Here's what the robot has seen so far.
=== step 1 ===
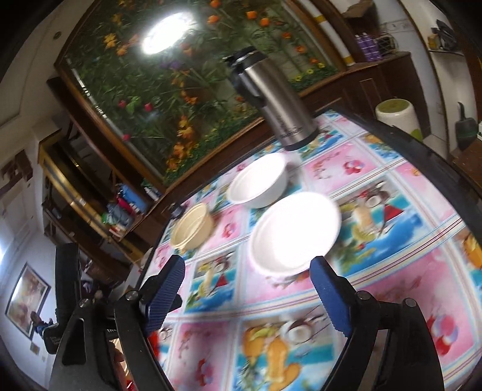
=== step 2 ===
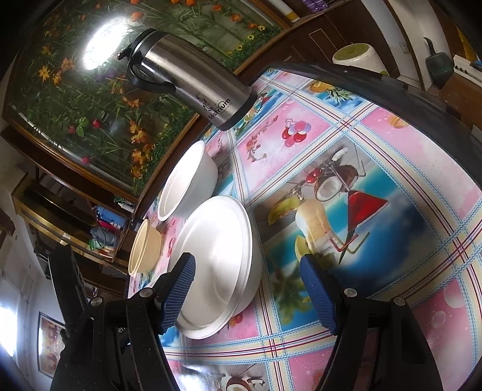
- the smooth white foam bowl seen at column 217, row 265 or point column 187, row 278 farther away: the smooth white foam bowl seen at column 217, row 265
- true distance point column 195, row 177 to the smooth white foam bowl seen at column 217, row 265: 11.9cm
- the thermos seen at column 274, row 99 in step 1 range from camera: 40.1cm
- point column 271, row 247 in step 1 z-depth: 26.9cm
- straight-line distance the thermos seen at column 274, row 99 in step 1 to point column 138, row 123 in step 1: 137.9cm
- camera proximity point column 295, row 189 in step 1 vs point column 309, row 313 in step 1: point column 309, row 313 in step 1
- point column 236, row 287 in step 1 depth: 27.7cm
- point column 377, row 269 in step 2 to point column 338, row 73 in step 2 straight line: 24.1cm
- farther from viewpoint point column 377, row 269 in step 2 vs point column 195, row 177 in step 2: point column 195, row 177 in step 2
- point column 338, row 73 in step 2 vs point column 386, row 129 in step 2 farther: point column 338, row 73 in step 2
